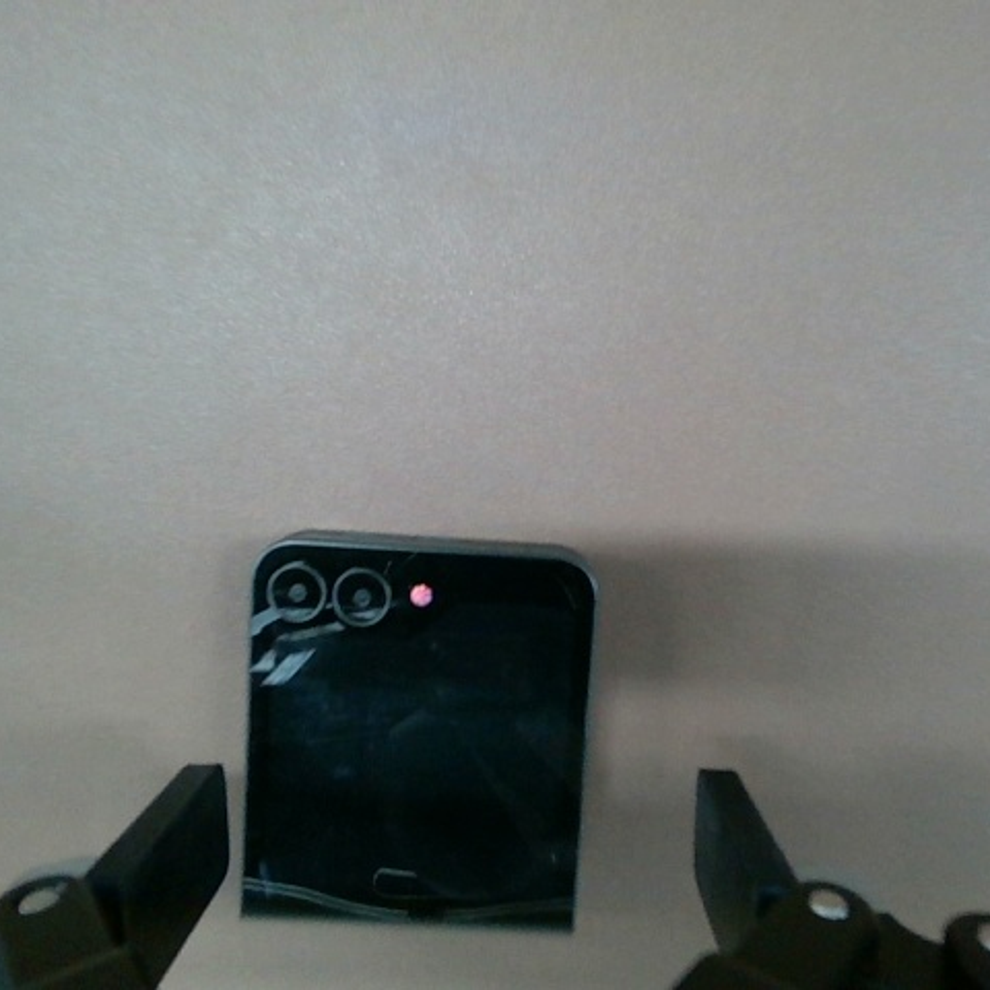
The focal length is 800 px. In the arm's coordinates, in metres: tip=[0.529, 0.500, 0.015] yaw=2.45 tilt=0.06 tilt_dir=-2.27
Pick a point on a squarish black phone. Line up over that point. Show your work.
Squarish black phone: at (417, 722)
Where the gripper would land: (468, 788)
Error right in the image ≈ -0.010 m
Error up in the image ≈ 0.015 m
Image right, in the arm's axes = (cos(yaw), sin(yaw)) = (cos(2.45), sin(2.45)) = (-0.770, 0.638)
Image up, in the arm's axes = (-sin(yaw), cos(yaw)) = (-0.638, -0.770)
Move = error right * image right + error up * image up = -0.010 * (-0.770, 0.638) + 0.015 * (-0.638, -0.770) = (-0.002, -0.018) m
New position = tip + move = (0.529, 0.500) + (-0.002, -0.018) = (0.527, 0.482) m
Distance to move = sqrt((-0.002)^2 + (-0.018)^2) = 0.018 m
Already lined up (within 0.02 m)? 0.018 < 0.02, so yes
